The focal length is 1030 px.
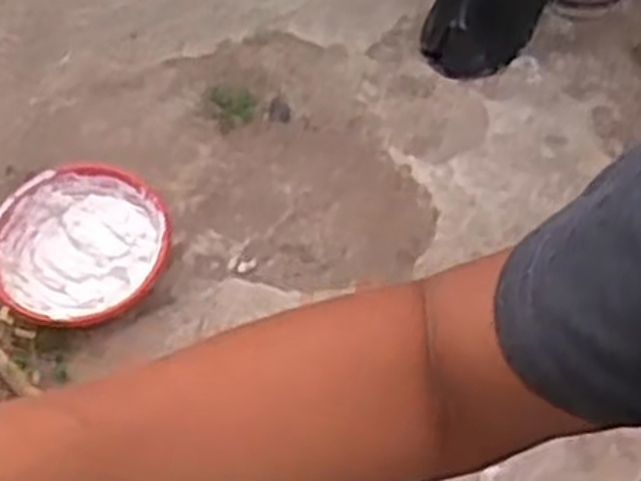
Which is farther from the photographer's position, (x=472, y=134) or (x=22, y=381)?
(x=472, y=134)

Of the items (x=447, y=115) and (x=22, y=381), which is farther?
(x=447, y=115)

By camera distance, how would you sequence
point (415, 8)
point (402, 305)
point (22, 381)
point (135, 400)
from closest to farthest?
point (135, 400)
point (402, 305)
point (22, 381)
point (415, 8)

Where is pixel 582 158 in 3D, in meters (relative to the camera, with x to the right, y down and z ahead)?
(0.456, -0.143, 1.773)

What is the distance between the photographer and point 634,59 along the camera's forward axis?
5.682 feet

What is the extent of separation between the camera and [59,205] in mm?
1590

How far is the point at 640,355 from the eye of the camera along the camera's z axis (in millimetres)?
294

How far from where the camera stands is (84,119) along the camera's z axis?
5.614 ft

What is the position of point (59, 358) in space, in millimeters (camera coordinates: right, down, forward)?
(-378, 170, 1517)

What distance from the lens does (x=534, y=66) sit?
1.77 m

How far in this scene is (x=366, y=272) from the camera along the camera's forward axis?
1634 millimetres

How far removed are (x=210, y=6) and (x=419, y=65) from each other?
0.39m

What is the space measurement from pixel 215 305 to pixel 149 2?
59.8 cm

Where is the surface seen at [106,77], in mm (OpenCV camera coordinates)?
(-359, -274, 1749)

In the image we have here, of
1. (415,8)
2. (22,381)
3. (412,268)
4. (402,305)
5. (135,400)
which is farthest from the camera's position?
(415,8)

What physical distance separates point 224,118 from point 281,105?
9.8 centimetres

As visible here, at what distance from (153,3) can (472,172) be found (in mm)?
651

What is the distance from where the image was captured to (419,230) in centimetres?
164.7

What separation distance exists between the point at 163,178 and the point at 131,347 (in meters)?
0.28

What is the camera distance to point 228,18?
71.32 inches

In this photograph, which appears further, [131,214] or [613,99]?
[613,99]

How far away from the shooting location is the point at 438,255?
162.8 cm

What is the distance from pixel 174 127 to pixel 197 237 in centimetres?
20.8
